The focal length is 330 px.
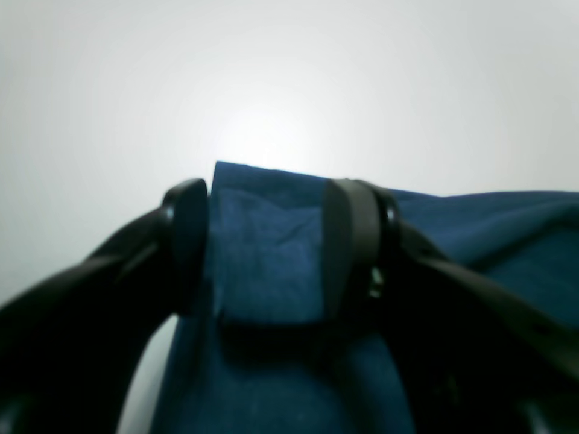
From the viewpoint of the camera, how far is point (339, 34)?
8.24 inches

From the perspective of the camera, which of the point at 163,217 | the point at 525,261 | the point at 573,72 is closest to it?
the point at 163,217

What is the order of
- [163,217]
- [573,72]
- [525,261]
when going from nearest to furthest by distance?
[163,217], [525,261], [573,72]

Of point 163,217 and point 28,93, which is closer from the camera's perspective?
point 163,217

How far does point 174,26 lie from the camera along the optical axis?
8.22 inches

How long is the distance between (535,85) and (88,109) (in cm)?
26.2

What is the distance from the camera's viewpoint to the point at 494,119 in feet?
0.623

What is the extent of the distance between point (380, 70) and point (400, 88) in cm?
1.7

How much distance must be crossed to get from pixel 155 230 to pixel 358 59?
173mm

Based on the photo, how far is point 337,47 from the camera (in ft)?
0.675

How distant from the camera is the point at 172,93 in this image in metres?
0.190

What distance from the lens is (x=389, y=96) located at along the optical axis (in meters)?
0.194

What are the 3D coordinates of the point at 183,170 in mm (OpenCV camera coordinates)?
(-57, -25, 172)

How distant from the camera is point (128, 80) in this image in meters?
0.193

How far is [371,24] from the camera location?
21.3 cm

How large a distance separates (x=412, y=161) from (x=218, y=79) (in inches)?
4.77

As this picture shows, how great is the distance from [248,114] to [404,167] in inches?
3.57

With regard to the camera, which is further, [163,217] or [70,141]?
[70,141]

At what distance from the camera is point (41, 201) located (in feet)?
0.541

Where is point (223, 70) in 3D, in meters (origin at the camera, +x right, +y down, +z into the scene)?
(-0.040, -0.088, 0.197)

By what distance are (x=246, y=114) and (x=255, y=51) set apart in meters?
0.047

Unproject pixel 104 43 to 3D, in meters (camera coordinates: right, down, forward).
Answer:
(-0.119, -0.112, 0.204)

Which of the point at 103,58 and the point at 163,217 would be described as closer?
the point at 163,217
